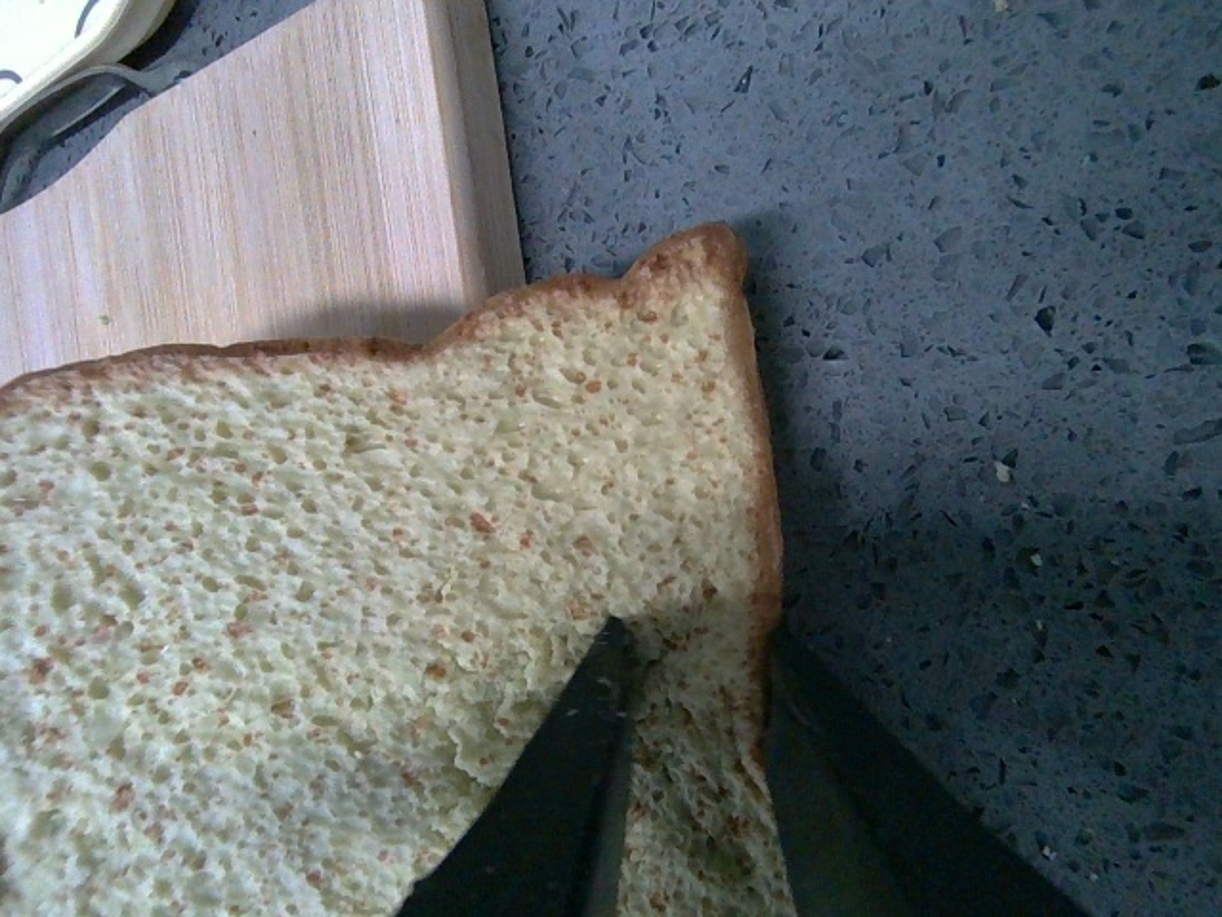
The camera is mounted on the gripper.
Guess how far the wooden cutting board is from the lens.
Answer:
12.5 centimetres
